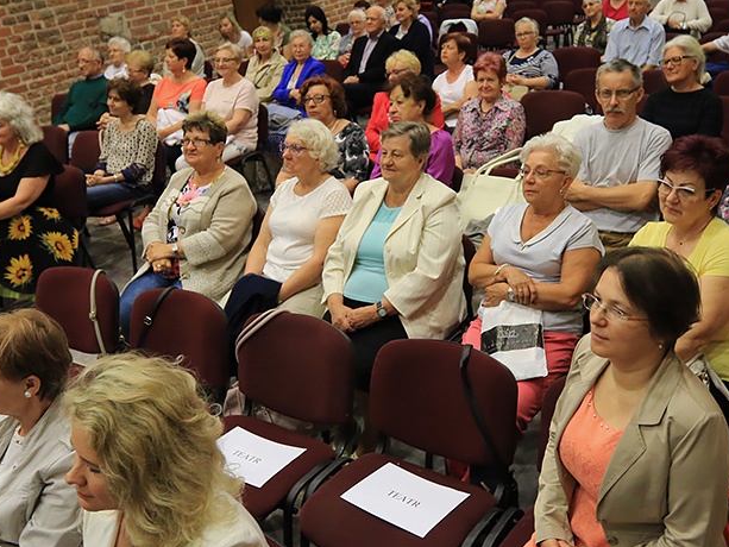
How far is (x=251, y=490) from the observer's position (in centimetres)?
250

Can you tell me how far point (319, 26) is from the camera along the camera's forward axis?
28.9ft

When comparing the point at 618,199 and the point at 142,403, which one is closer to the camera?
the point at 142,403

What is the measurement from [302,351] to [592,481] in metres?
1.22

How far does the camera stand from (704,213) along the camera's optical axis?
255cm

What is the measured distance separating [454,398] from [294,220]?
148cm

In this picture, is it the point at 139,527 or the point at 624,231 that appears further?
the point at 624,231

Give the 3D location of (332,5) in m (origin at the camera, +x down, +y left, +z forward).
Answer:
(-3.74, 0.45, 11.10)

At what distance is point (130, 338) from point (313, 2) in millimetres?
8356

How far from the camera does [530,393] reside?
2.74m

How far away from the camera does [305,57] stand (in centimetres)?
665

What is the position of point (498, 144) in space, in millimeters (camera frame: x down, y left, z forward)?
(-750, -782, 4591)

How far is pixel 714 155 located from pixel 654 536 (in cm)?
130

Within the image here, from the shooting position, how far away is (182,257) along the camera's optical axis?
157 inches

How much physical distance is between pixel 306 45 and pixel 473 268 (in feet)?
13.0

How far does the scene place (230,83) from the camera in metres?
5.89

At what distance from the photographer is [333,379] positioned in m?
2.71

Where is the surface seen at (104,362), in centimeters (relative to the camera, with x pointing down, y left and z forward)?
(19, 56, 176)

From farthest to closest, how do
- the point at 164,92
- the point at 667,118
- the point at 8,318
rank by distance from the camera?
the point at 164,92, the point at 667,118, the point at 8,318

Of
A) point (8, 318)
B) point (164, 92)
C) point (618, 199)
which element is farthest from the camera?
point (164, 92)

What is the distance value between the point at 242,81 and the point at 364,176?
1.66m

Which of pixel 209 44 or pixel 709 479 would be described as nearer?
pixel 709 479

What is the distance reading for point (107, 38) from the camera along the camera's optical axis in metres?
8.54
